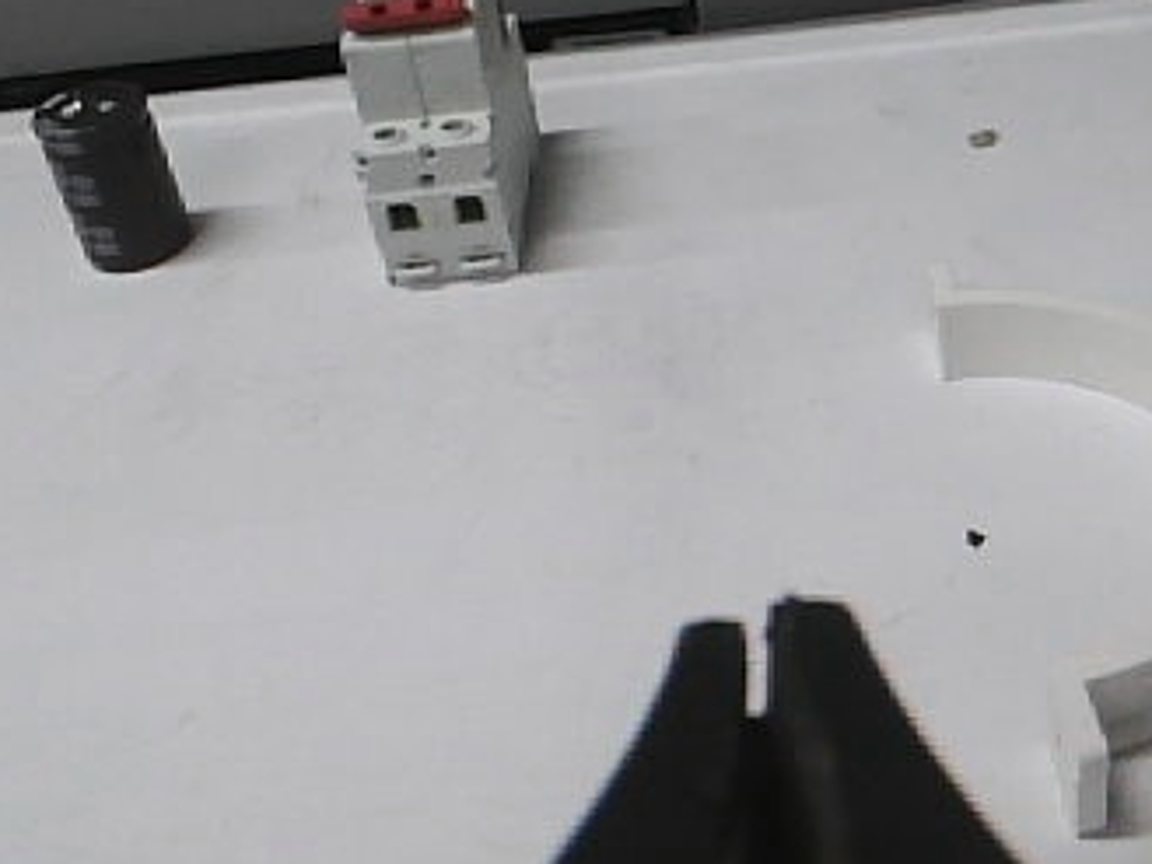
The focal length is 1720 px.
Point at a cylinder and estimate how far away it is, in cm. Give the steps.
Position in the image: (103, 141)
Edges: (78, 85), (150, 264)
Apparent span = sqrt((150 - 78)^2 + (264 - 85)^2) = 193 px
Real span: about 5.3 cm
Distance from the camera = focal length * real span / apparent span = 1720 * 5.3 / 193 = 47.2 cm
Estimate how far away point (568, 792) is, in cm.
31.5
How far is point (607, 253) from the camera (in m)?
0.469
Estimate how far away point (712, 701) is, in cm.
9.9
